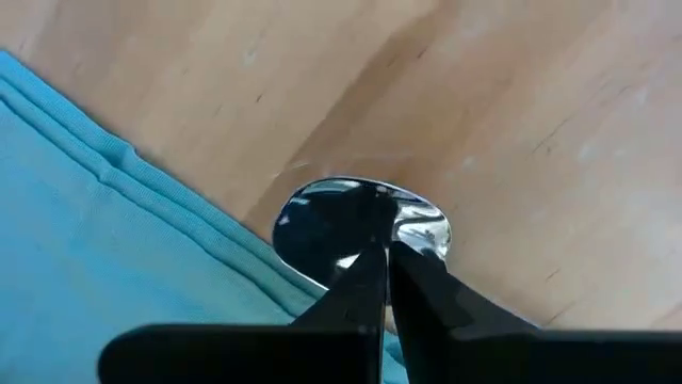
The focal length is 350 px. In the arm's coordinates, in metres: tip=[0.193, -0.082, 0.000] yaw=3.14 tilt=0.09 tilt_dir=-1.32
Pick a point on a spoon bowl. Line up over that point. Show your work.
Spoon bowl: pixel (362, 222)
Where the gripper would land: (373, 242)
Gap right in the image ≈ -0.004 m
Gap up in the image ≈ 0.011 m
Image right, in the arm's axes = (cos(yaw), sin(yaw)) = (cos(3.14), sin(3.14)) = (-1.000, 0.002)
Image up, in the arm's axes = (-sin(yaw), cos(yaw)) = (-0.002, -1.000)
Move = gap right · image right + gap up · image up = -0.004 · (-1.000, 0.002) + 0.011 · (-0.002, -1.000) = (0.004, -0.011) m
Target = tip + move = (0.193, -0.082) + (0.004, -0.011) = (0.197, -0.093) m
Length of the move = √(0.004² + (-0.011)²) = 0.012 m
Lined up before the move (within 0.02 m)? 0.012 < 0.02, so yes
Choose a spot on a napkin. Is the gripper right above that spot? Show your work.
Napkin: pixel (96, 245)
Where the gripper would land: (373, 242)
Gap right in the image ≈ -0.098 m
Gap up in the image ≈ 0.000 m
Image right, in the arm's axes = (cos(yaw), sin(yaw)) = (cos(3.14), sin(3.14)) = (-1.000, 0.002)
Image up, in the arm's axes = (-sin(yaw), cos(yaw)) = (-0.002, -1.000)
Move = gap right · image right + gap up · image up = -0.098 · (-1.000, 0.002) + 0.000 · (-0.002, -1.000) = (0.098, 0.000) m
Target = tip + move = (0.193, -0.082) + (0.098, 0.000) = (0.291, -0.082) m
Length of the move = √(0.098² + 0.000²) = 0.098 m
Lined up (within 0.02 m)? 0.098 ≥ 0.02, so no
